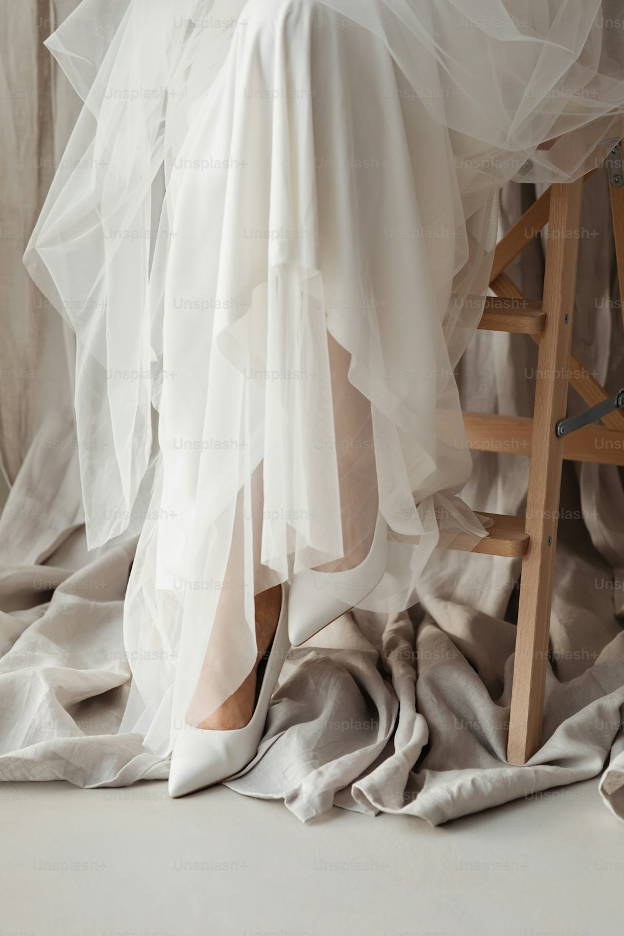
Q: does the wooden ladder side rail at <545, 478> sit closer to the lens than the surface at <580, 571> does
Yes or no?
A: yes
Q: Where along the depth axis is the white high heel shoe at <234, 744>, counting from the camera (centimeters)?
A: 127.2 cm
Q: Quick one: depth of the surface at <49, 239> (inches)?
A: 54.2 in
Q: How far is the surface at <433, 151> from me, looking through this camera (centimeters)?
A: 124.7 cm
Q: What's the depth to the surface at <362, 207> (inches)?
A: 47.6 in
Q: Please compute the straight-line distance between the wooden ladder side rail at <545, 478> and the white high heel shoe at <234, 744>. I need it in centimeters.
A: 40.4 cm
